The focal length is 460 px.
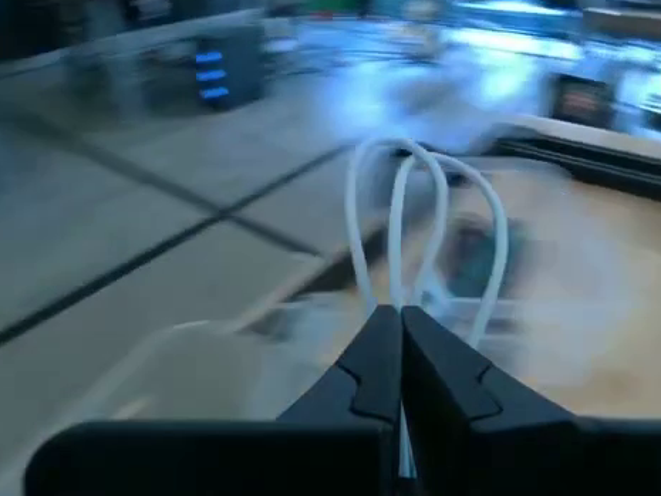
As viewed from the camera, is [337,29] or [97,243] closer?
[97,243]

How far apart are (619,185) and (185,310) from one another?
1508mm

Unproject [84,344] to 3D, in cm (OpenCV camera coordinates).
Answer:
(-83.5, 32.9, 160.9)

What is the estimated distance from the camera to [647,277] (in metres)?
0.389

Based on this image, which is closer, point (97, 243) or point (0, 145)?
point (97, 243)

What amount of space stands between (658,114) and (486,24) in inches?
81.87

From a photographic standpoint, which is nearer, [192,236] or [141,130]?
[192,236]

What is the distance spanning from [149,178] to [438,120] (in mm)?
1863

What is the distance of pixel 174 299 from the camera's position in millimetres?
1773

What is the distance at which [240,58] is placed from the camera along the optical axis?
353.1 cm

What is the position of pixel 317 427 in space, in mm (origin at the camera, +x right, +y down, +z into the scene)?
(-1, 14, 35)

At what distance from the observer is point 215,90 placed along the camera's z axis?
11.555 ft

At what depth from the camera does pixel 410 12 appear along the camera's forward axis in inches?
160.64

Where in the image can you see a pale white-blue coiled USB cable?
(397, 203)

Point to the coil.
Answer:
[397, 297]

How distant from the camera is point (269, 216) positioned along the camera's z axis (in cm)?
222.7

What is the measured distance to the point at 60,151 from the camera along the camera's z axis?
3039mm

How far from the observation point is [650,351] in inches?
12.66

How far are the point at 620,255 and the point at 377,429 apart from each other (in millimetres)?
468
